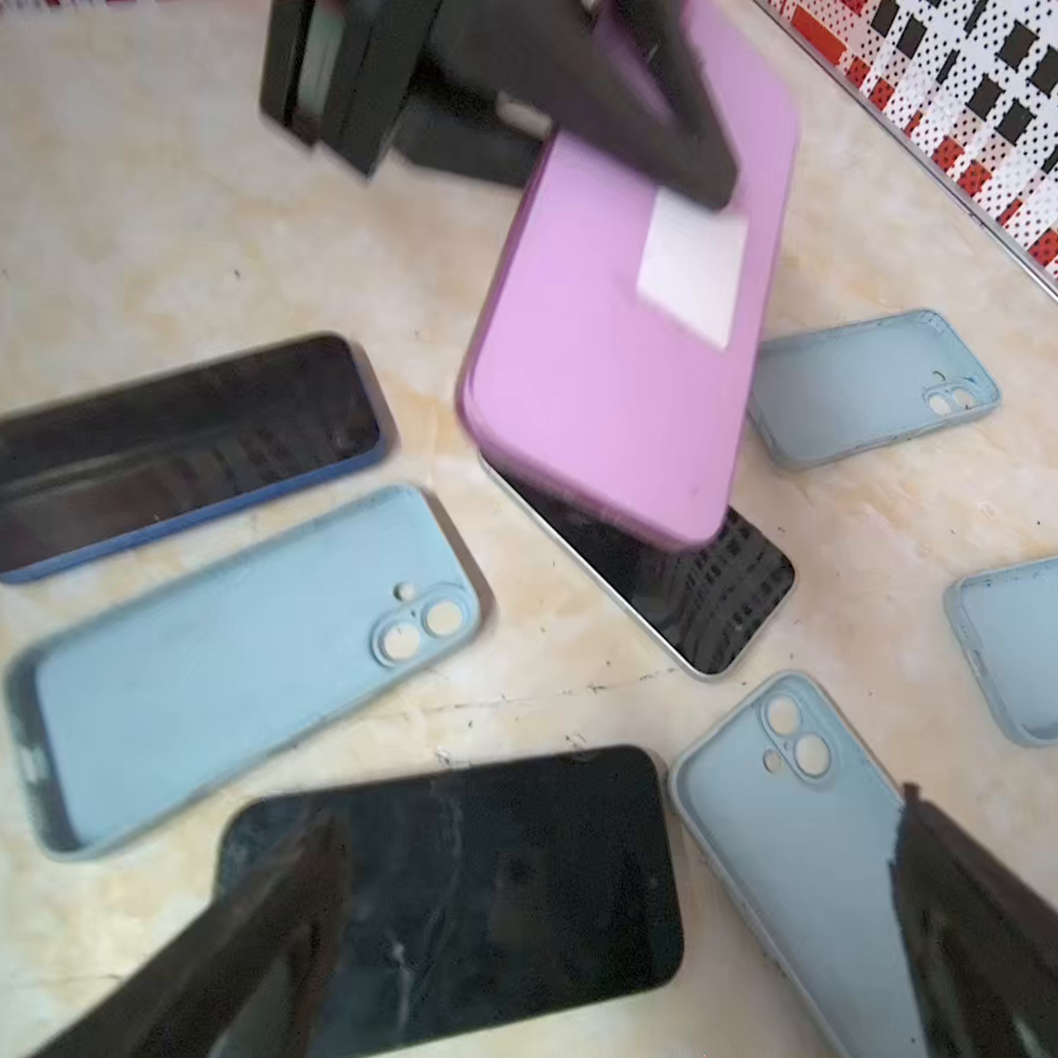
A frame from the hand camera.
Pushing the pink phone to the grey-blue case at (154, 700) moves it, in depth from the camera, farther
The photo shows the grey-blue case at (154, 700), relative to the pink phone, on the left.
